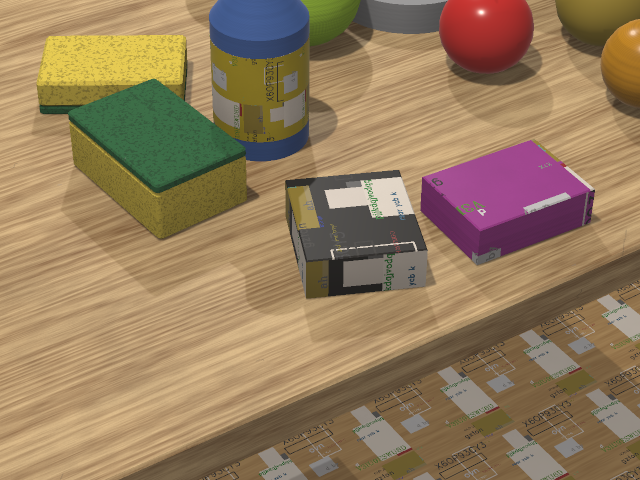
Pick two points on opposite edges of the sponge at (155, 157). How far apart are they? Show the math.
Actual size ≈ 7.5 cm
Endpoints: (117, 201), (196, 111)
Size in pixels = sqrt((196 - 117)^2 + (201 - 111)^2) = 120 px
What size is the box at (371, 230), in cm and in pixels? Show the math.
Actual size ≈ 7.5 cm
Endpoints: (292, 239), (418, 226)
Size in pixels = sqrt((418 - 292)^2 + (239 - 226)^2) = 127 px
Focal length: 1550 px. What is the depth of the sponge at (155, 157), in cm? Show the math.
Depth = focal length * actual size / size in pixels = 1550 * 7.5 / 120 = 96.9 cm
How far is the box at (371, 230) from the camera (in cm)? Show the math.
Depth = focal length * actual size / size in pixels = 1550 * 7.5 / 127 = 91.5 cm
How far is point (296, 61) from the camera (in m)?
0.967
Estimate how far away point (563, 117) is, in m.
1.044
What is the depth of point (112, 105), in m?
0.977
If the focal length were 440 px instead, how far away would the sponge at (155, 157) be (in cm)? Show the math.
Depth = focal length * actual size / size in pixels = 440 * 7.5 / 120 = 27.5 cm
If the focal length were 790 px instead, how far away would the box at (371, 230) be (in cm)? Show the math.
Depth = focal length * actual size / size in pixels = 790 * 7.5 / 127 = 46.7 cm
